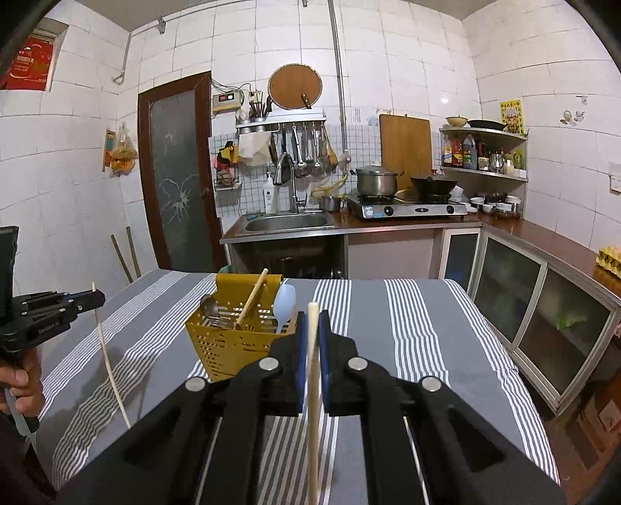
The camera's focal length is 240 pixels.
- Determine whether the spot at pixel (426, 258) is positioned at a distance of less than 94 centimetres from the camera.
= No
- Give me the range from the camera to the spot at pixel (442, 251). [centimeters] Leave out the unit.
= 125
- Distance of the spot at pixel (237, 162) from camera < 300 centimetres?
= Yes
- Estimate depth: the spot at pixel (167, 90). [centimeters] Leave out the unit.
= 125
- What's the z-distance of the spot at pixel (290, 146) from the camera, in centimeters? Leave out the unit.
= 145
